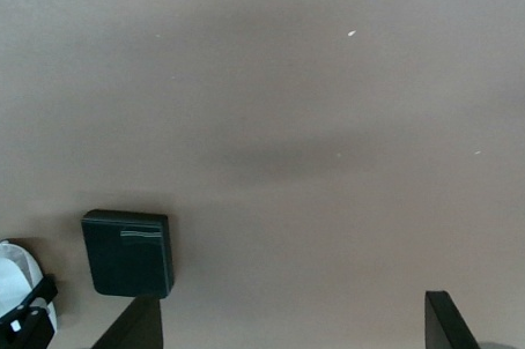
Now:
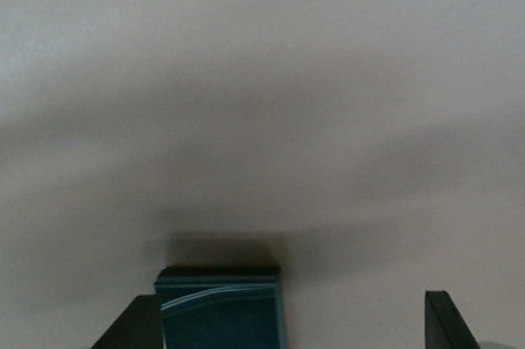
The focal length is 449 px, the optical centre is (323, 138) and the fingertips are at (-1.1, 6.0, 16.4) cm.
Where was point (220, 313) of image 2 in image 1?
[126, 245]
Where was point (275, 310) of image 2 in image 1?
[161, 244]
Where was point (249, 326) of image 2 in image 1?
[144, 253]
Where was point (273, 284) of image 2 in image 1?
[159, 227]
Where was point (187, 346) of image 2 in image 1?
[104, 262]
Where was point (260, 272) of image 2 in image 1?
[153, 217]
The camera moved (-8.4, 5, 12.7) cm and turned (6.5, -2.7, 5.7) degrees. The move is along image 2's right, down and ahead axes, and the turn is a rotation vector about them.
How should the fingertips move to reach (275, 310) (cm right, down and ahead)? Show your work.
Same point in image 1: (161, 244)
Lens distortion: small
With the camera's turn undone = (161, 244) rotated by (-6.5, 2.7, -5.7) degrees = (193, 312)
Parallax in x = 193 - 275 = -82 px
Pixels from centre = 193 - 323 = -130 px
Depth = (focal length × move right - pixels from centre × move ahead) / parallax = (449 × (-8.4) - (-130) × 12.7) / (-82) = (-3771.6 - (-1651)) / (-82) = -2120.6 / (-82) = 25.9 cm
Right of the camera = (x - centre x) × depth / focal length = (275 - 323) × 25.9 / 449 = -2.8 cm
Down from the camera = (y - centre y) × depth / focal length = (310 - 138) × 25.9 / 449 = 9.9 cm
From the fingertips = (right, down, depth) - fingertips = (-2.8, 9.9, 25.9) - (-1.1, 6.0, 16.4) = (-1.7, 3.9, 9.5) cm
Between the fingers? no
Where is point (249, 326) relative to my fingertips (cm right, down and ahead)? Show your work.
Same point in image 1: (144, 253)
Lens distortion: small
With the camera's turn undone = (144, 253) rotated by (-6.5, 2.7, -5.7) degrees = (177, 323)
Parallax in x = 177 - 249 = -72 px
Pixels from centre = 177 - 323 = -146 px
Depth = (focal length × move right - pixels from centre × move ahead) / parallax = (449 × (-8.4) - (-146) × 12.7) / (-72) = (-3771.6 - (-1854.2)) / (-72) = -1917.4 / (-72) = 26.6 cm
Right of the camera = (x - centre x) × depth / focal length = (249 - 323) × 26.6 / 449 = -4.4 cm
Down from the camera = (y - centre y) × depth / focal length = (326 - 138) × 26.6 / 449 = 11.1 cm
From the fingertips = (right, down, depth) - fingertips = (-4.4, 11.1, 26.6) - (-1.1, 6.0, 16.4) = (-3.3, 5.1, 10.2) cm
Between the fingers? no
